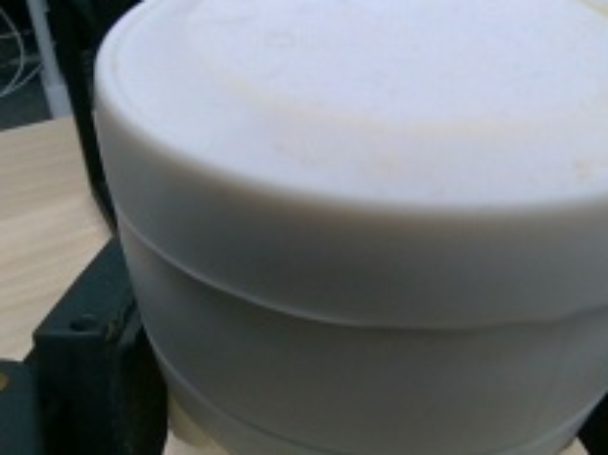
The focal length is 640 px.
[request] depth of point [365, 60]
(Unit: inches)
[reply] around 2.5 inches
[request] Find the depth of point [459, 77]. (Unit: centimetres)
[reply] around 6.1 centimetres
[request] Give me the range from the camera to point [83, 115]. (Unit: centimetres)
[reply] around 36.8 centimetres
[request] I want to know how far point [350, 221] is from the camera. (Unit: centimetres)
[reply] around 4.7 centimetres
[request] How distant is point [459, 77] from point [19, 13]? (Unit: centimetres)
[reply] around 214.5 centimetres
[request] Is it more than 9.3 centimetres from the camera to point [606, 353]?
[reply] no
